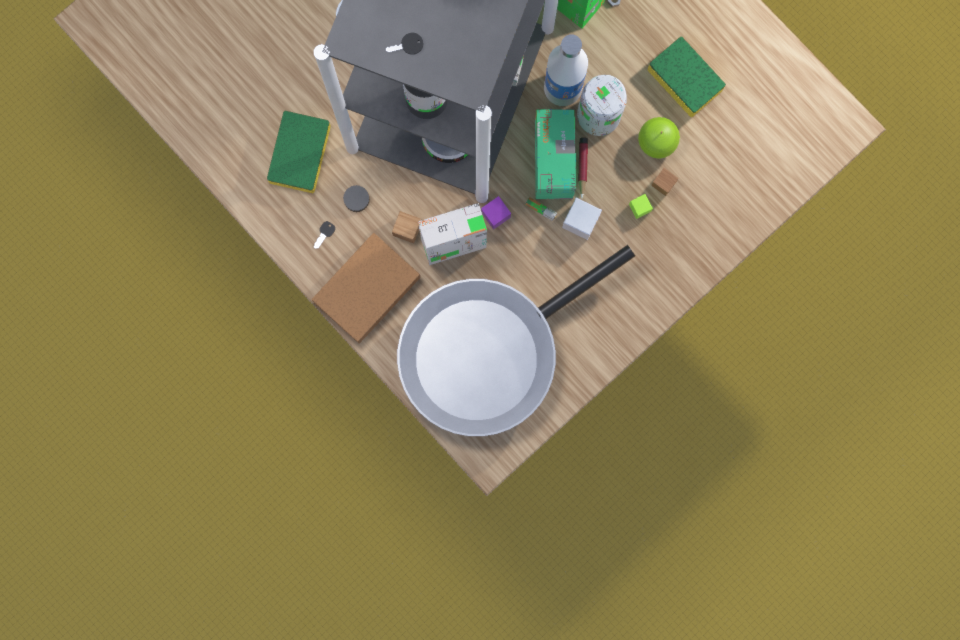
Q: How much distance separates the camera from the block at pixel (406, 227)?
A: 2.52 m.
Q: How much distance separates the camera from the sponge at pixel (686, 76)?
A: 2.55 m.
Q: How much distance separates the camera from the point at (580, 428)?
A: 3.25 m.
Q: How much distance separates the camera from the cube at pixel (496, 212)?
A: 2.52 m.
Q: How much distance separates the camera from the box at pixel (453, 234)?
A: 2.39 m.
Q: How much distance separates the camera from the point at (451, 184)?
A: 2.55 m.
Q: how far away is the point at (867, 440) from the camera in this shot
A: 3.25 m.
